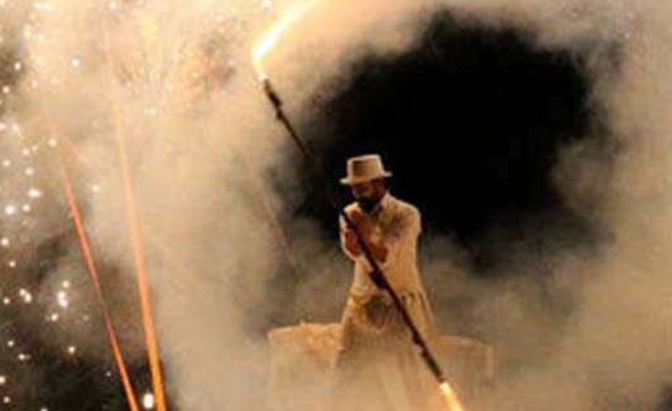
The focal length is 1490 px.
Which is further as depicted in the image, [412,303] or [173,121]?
[173,121]

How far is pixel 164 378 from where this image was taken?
9.36 m

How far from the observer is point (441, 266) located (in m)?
9.93

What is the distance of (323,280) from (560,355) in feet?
5.29

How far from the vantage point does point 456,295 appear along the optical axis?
982 centimetres

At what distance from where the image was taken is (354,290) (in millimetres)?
6483

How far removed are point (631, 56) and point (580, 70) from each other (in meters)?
0.47

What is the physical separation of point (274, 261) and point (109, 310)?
1.27 metres

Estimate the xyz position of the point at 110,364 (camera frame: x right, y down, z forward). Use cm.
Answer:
(-154, 110, 1045)

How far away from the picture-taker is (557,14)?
29.6 ft

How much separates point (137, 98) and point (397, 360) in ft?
10.1

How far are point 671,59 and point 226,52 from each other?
8.37ft

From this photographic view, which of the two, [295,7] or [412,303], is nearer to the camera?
[412,303]

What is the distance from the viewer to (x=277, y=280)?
354 inches

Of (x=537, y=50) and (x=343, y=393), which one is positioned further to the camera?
(x=537, y=50)

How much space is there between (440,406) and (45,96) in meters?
4.00

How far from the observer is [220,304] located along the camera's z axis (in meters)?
8.62

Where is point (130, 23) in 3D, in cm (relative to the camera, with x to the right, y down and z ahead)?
(-117, -104, 877)

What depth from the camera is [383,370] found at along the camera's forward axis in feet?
20.6

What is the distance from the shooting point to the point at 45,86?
925 cm

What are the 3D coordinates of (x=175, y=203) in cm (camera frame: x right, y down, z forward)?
(-90, -1, 858)
